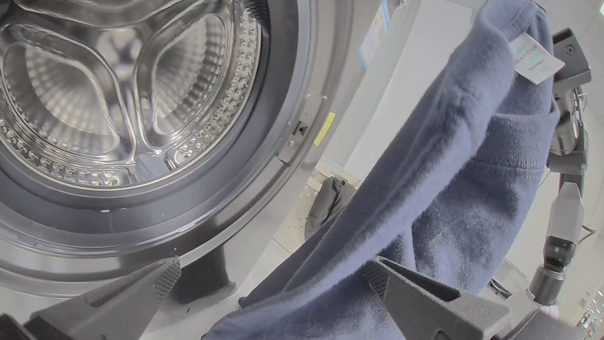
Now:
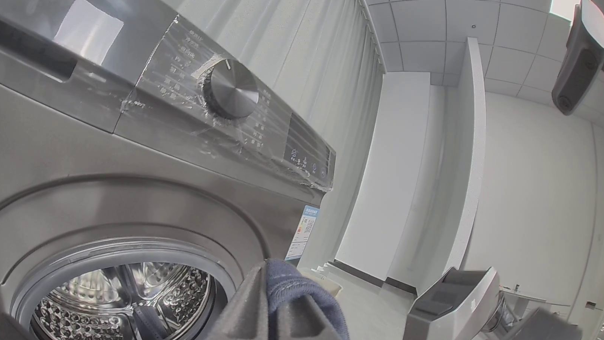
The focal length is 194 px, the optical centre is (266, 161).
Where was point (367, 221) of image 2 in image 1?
[379, 140]
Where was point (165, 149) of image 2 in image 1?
out of view
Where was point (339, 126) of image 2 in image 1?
hidden
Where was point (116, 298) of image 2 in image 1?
[114, 141]
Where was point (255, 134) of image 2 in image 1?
out of view
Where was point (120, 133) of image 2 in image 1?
out of view
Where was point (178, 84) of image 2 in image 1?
out of view
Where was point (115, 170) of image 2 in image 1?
out of view
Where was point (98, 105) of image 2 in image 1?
out of view
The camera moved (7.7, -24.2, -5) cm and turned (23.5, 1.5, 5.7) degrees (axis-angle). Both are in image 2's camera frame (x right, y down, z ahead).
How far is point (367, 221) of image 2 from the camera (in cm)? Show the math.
Same point in image 1: (379, 140)
Lens distortion: too large to triangulate
Depth ≈ 217.3 cm
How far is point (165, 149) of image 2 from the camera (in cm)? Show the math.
Same point in image 1: out of view, so can't triangulate
Depth ≈ 15.6 cm
